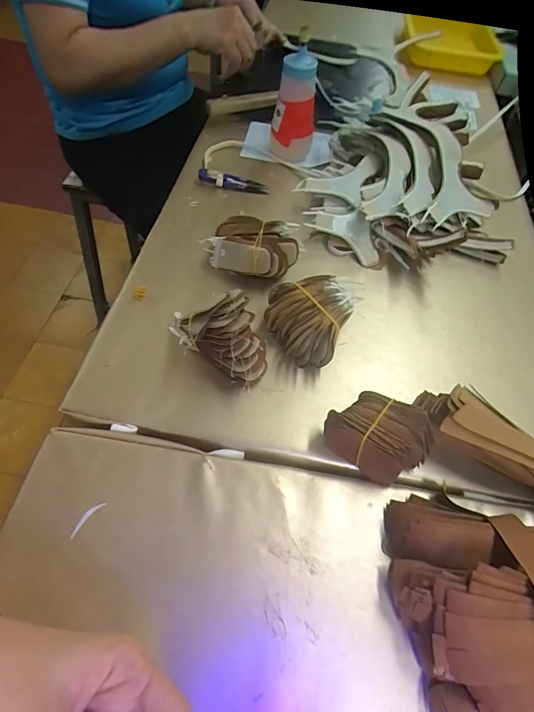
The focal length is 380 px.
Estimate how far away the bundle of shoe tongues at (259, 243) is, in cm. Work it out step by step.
Opposite edges: (209, 240), (299, 253)
Physical size ≈ 10.6 cm
Size in the image = √((299 - 209)² + (253 - 240)²) = 91 px
Depth = focal length · physical size / size in the image = 380 · 10.6 / 91 = 44.3 cm
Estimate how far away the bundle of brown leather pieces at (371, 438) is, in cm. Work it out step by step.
Opposite edges: (330, 410), (410, 470)
Physical size ≈ 8.7 cm
Size in the image = √((410 - 330)² + (470 - 410)²) = 100 px
Depth = focal length · physical size / size in the image = 380 · 8.7 / 100 = 33.1 cm
